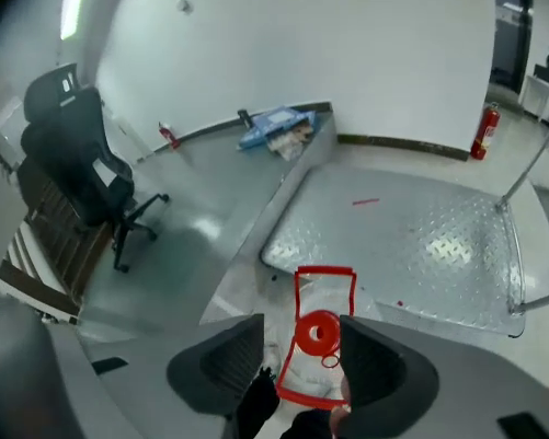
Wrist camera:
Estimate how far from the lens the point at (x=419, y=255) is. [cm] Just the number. 42.4
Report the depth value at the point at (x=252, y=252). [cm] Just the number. 70.8
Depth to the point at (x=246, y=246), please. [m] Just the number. 0.676
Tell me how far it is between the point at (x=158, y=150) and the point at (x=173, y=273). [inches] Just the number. 118.9
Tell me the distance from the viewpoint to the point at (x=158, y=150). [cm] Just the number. 275.1
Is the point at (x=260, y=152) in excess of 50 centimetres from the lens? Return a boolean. true
